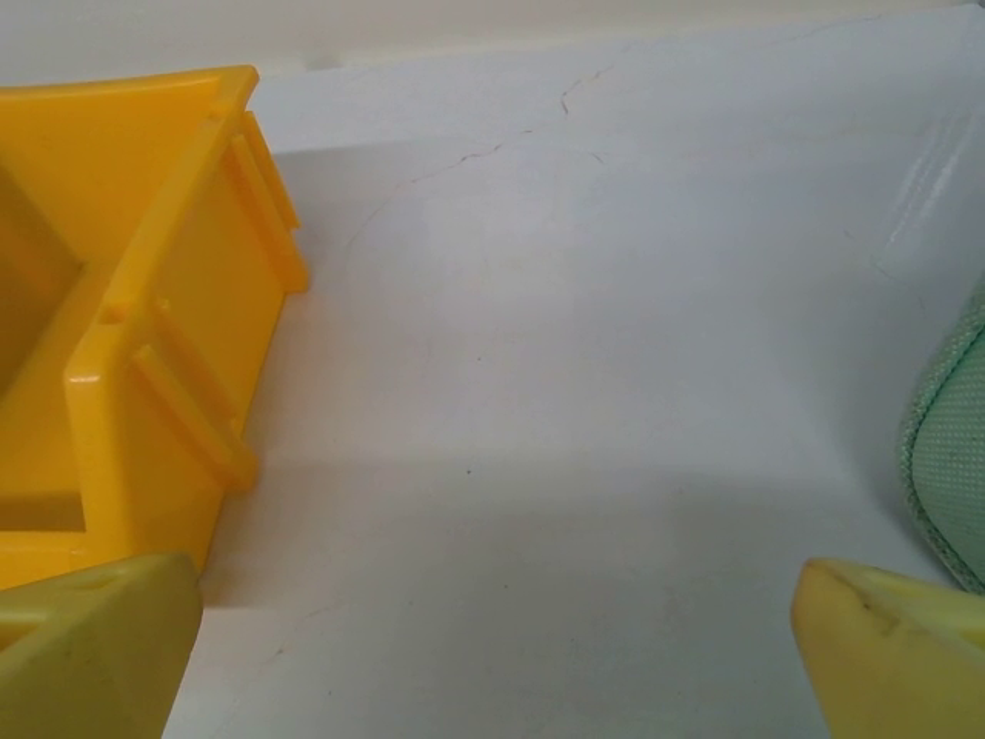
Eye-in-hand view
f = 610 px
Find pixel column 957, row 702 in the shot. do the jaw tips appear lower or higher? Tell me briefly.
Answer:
The jaw tips are higher in the shot.
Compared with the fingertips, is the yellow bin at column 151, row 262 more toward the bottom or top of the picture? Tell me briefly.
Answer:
The yellow bin at column 151, row 262 is closer to the top edge than the fingertips.
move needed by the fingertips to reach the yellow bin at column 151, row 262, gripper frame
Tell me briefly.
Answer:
0.08 meters to the left, 0.03 meters up and 0.07 meters forward, gripper frame.
